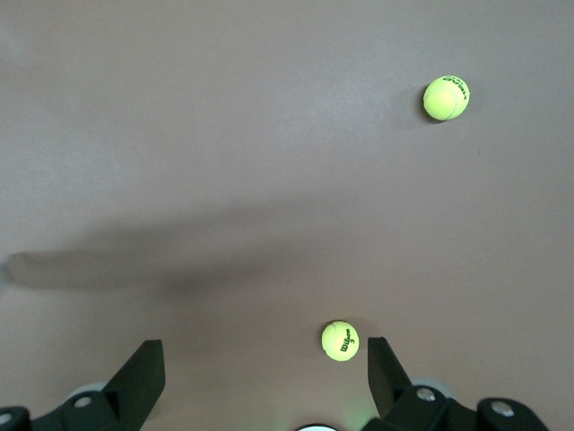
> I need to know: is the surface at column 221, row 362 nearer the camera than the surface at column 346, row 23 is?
no
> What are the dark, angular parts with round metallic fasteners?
They are the fingers of a gripper.
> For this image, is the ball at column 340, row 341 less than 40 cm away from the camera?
no
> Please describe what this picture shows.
The picture shows two yellow-green balls resting on a plain greyish surface, with black gripper fingers along the bottom edge and a soft shadow on the left.
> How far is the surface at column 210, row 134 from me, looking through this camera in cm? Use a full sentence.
Seen from the camera, the surface at column 210, row 134 lies at a depth of 60.8 cm.
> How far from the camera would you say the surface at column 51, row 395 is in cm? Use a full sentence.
The distance from the camera to the surface at column 51, row 395 is 73.3 cm.
